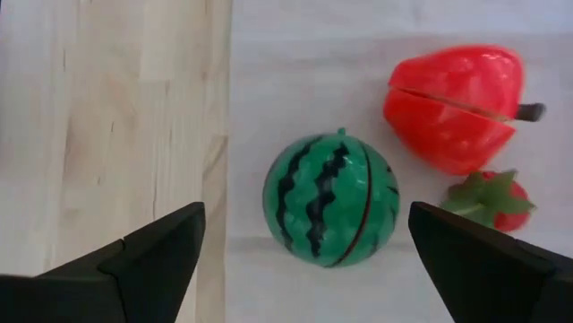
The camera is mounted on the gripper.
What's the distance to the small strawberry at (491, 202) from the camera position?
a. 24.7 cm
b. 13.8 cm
b
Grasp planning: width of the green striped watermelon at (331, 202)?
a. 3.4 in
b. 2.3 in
b
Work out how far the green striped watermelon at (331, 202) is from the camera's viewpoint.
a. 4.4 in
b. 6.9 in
a
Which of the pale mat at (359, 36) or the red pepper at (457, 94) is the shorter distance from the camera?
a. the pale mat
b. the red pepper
b
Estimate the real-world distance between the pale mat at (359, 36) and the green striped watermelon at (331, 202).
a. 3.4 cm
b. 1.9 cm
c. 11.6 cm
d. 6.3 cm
c
